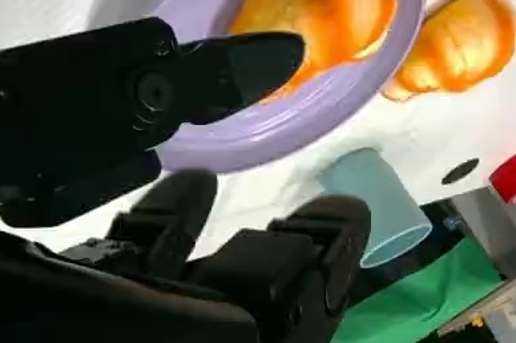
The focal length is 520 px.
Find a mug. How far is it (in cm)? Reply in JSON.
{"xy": [379, 204], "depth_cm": 47.1}
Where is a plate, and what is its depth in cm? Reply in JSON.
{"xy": [270, 120], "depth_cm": 37.4}
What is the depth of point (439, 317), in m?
1.140
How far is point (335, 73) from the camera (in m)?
0.362
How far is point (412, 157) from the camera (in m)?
0.585
